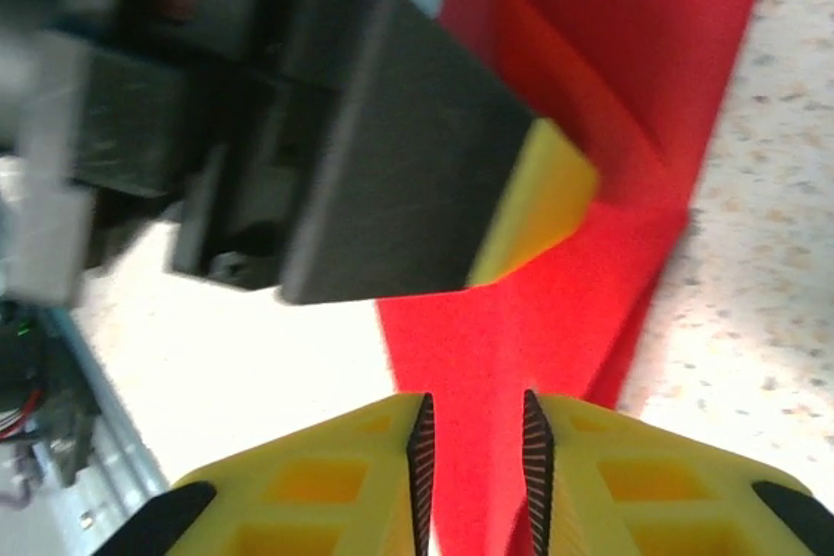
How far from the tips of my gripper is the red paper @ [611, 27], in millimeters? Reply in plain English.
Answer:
From the end effector fingertips to the red paper @ [611, 27] it is 99 mm.
